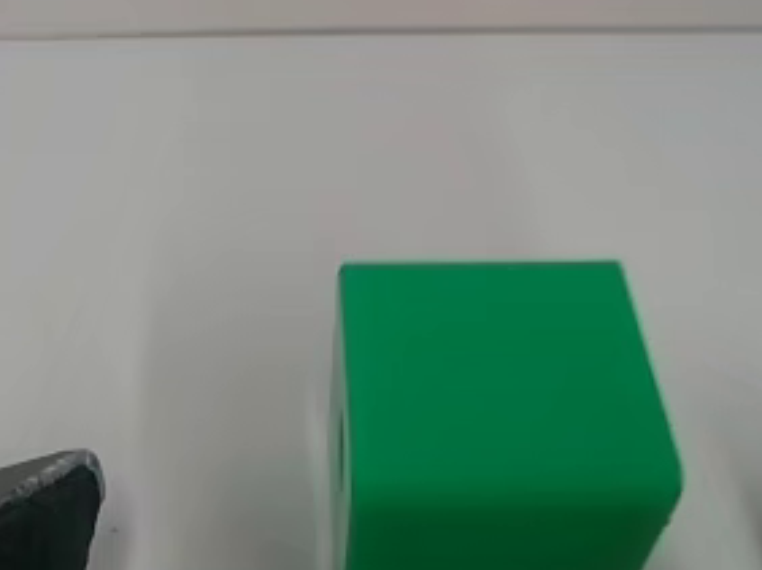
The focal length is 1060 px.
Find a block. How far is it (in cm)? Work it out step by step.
Location: (503, 447)
Edge pixels: (333, 449), (674, 449)
Span in pixels = 674 - 333 = 341 px
Real span ≈ 3.0 cm
Distance from the camera = focal length × real span / span in pixels = 1060 × 3.0 / 341 = 9.3 cm
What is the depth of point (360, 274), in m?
0.103
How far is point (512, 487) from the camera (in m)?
0.090
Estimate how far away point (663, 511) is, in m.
0.092
